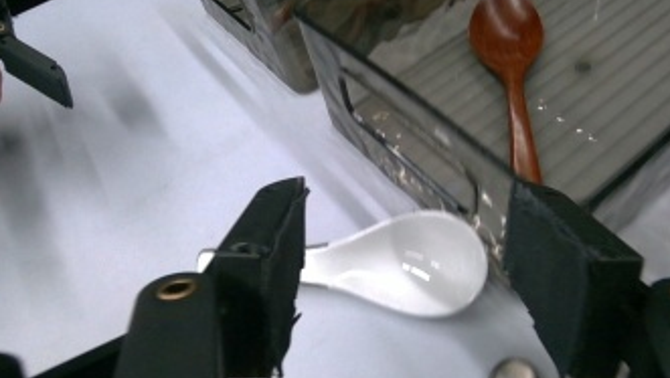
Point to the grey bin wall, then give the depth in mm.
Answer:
(409,152), 183 mm

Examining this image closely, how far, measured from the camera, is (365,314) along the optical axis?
0.188 metres

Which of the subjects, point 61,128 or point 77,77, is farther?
point 77,77

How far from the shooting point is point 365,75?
0.172 metres

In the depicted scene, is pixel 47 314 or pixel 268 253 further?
pixel 47 314

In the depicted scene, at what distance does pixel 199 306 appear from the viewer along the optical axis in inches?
2.47

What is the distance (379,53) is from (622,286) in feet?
0.699

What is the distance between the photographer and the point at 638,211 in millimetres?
180

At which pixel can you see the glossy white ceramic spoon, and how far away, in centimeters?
(395, 263), 19.0 centimeters

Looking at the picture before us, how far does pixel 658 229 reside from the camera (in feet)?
0.591

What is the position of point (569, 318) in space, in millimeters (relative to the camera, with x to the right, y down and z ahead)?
(40, 22, 72)

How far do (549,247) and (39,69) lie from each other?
0.863ft

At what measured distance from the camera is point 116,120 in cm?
30.4

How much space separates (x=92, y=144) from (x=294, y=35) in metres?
0.157

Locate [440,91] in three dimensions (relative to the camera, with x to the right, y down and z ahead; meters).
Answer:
(0.062, -0.057, 0.253)

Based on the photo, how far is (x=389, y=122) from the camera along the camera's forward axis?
181 millimetres

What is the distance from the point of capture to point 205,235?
0.232 m

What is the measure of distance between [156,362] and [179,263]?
18.3cm

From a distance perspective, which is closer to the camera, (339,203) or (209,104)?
(339,203)
